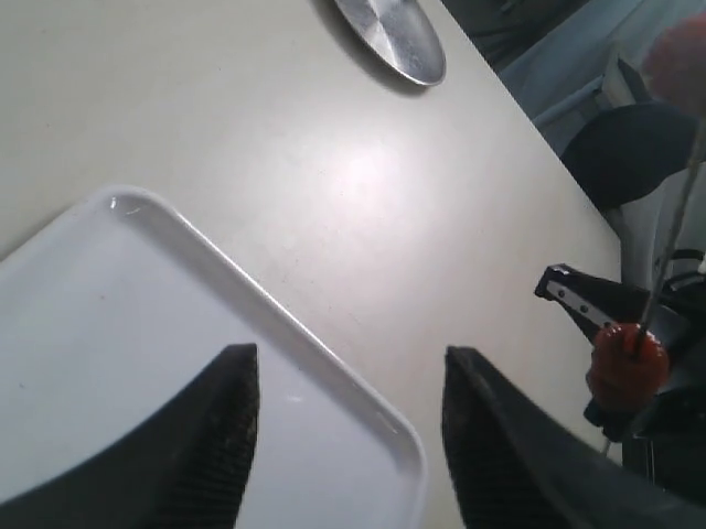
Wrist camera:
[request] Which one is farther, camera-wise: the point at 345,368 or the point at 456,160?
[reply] point at 456,160
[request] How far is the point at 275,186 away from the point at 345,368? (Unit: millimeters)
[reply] 136
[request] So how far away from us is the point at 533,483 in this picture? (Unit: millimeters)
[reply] 70
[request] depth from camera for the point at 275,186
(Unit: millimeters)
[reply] 384
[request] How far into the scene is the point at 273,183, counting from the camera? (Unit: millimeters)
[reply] 384
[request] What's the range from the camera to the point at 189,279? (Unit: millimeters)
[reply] 300
